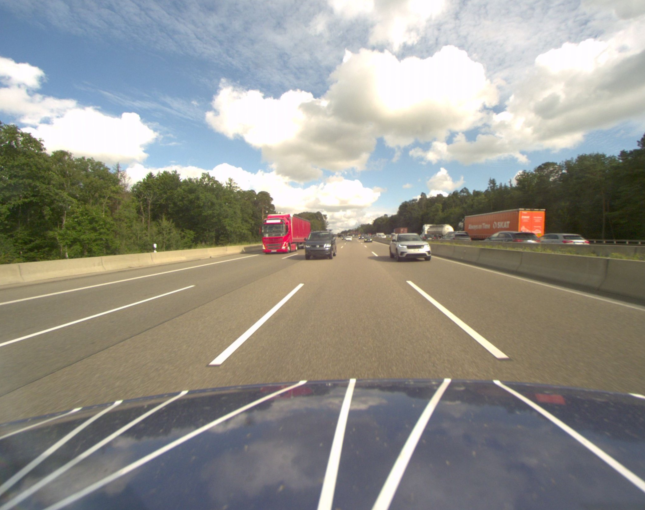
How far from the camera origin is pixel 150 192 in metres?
70.0

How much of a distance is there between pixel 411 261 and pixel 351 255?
27.3 ft

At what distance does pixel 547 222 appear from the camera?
80.7 feet

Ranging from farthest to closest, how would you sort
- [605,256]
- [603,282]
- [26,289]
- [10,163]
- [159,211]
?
[159,211]
[10,163]
[26,289]
[605,256]
[603,282]

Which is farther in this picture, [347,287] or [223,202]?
[223,202]

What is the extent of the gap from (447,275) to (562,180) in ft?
253

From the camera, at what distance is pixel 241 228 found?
63783 mm

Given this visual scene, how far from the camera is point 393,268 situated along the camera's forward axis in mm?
13470

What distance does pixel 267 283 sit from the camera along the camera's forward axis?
10.6 meters

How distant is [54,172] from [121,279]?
55.8 m

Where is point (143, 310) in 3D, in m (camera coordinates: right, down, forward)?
(-4.32, 1.34, 7.54)

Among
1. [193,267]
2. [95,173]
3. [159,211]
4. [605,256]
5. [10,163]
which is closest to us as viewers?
[605,256]

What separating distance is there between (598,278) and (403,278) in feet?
18.5

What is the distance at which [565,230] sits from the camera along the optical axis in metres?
57.0

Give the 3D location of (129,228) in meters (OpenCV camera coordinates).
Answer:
(-34.85, -5.08, 55.74)

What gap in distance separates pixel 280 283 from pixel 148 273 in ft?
30.1

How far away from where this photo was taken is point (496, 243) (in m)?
13.8

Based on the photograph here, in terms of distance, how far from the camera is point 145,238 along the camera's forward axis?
5274cm

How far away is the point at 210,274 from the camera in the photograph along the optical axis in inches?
570

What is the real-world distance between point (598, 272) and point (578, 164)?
78.9 metres

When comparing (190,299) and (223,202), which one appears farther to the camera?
(223,202)

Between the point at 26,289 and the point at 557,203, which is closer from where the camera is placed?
the point at 26,289

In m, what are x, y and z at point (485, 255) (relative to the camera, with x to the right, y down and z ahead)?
(7.79, 0.00, 12.50)
